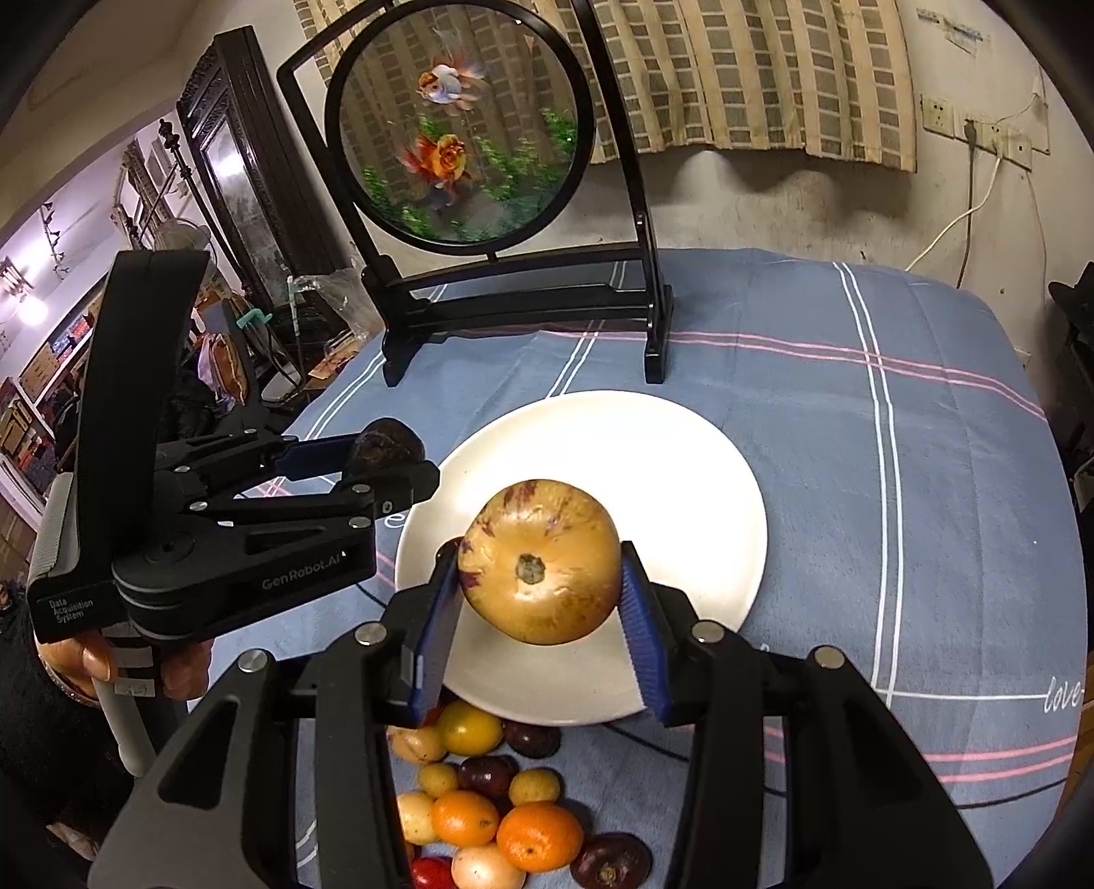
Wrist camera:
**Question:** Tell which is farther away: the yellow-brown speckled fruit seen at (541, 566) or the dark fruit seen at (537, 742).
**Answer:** The dark fruit

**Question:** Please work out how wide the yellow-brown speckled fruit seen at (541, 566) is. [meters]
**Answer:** 0.043 meters

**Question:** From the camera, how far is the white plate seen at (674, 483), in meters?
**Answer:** 0.290 meters

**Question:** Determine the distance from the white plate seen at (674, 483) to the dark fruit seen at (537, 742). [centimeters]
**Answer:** 19.6 centimeters

